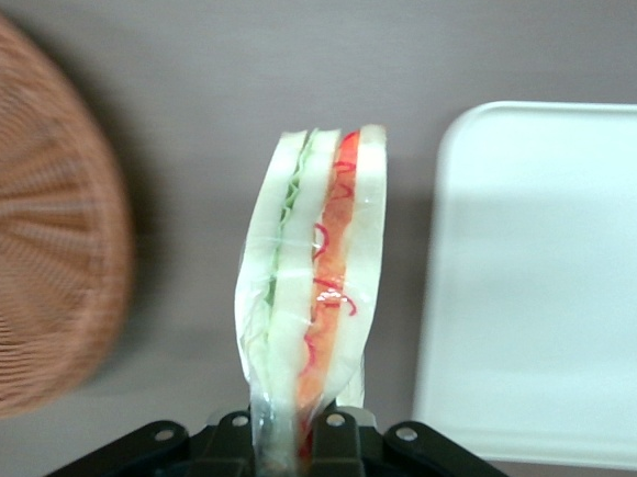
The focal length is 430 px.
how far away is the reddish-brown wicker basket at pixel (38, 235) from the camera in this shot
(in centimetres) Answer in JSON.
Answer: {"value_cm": 31.0}
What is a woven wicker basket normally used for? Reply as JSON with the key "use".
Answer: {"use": "holding or serving items such as bread or fruit"}
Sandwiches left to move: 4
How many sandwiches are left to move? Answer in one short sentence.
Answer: There are 4 sandwiches left to move.
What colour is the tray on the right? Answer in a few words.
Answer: White, slightly greenish
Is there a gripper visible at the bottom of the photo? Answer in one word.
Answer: Yes
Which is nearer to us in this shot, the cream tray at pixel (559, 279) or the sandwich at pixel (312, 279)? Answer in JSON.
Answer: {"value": "sandwich"}
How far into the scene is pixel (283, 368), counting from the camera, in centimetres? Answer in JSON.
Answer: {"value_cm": 12.1}
